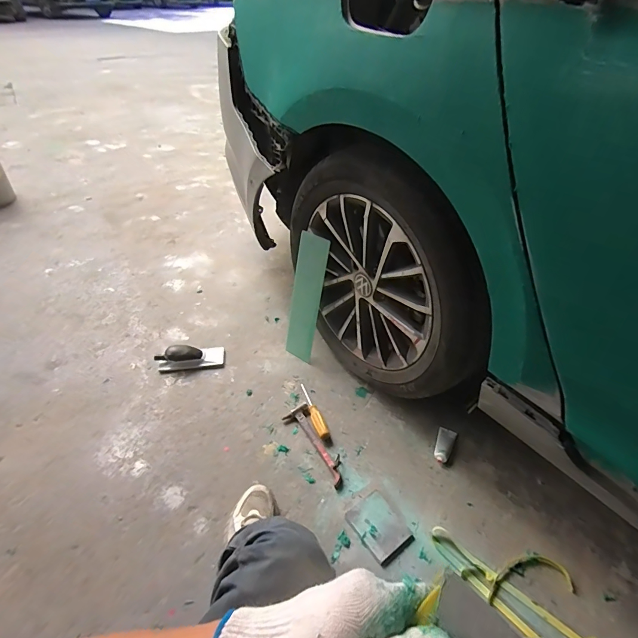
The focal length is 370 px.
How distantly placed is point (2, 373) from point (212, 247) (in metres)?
0.867

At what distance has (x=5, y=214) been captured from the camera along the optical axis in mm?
1854

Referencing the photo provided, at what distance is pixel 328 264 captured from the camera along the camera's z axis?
100.6 centimetres

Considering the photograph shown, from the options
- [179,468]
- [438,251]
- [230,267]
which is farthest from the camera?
[230,267]

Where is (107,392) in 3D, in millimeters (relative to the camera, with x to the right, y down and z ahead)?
(-605, 211, 1071)

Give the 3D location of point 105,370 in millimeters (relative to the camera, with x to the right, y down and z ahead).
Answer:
(-648, 155, 1135)

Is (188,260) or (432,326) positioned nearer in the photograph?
(432,326)

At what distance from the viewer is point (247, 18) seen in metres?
0.952

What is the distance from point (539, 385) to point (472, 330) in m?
0.146

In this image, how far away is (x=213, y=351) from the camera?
3.858 feet

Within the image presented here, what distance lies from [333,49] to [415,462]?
91.6 centimetres

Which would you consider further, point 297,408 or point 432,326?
point 297,408

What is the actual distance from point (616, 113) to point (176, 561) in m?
1.029

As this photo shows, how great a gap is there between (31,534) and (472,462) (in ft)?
3.286

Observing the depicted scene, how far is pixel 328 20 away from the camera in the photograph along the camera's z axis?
71.0 centimetres

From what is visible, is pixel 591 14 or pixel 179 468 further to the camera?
pixel 179 468

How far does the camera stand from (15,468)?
91.1cm

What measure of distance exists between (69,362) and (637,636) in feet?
4.855

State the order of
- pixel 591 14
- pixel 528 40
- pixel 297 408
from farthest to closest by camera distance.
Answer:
pixel 297 408 → pixel 528 40 → pixel 591 14

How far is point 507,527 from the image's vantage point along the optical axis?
810 mm

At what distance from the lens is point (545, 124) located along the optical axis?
47.1 cm

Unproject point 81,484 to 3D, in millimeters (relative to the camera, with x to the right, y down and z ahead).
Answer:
(-557, 388, 878)

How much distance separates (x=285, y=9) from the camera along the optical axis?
32.52 inches
